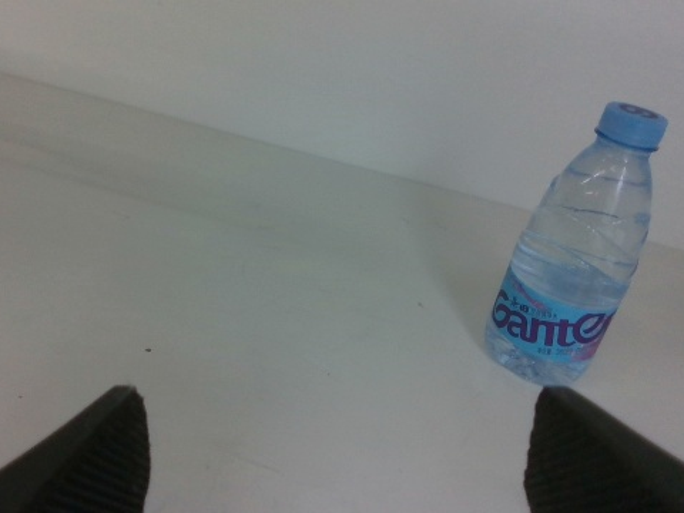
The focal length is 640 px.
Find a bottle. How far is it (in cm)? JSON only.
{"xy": [580, 244], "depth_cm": 34.7}
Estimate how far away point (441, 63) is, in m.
0.58
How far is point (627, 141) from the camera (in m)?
0.32
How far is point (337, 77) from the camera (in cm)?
61.4
